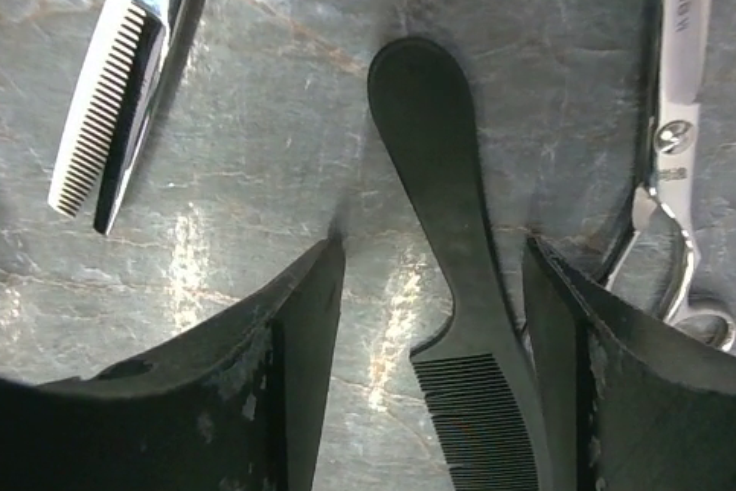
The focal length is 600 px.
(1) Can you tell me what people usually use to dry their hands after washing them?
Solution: A towel
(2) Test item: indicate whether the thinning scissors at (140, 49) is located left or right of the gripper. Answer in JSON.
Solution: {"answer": "left"}
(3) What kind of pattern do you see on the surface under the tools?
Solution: The surface has a mottled, stone-like look with thin, pale and brownish veins.
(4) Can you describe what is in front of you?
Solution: I see hairdressing tools laid out on a stone-like surface. A comb lies between my two gripper fingers, with toothed metal blades at the upper left and a pair of scissors on the right.
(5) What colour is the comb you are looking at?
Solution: The comb is black.
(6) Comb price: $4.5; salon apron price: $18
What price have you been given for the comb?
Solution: $4.5
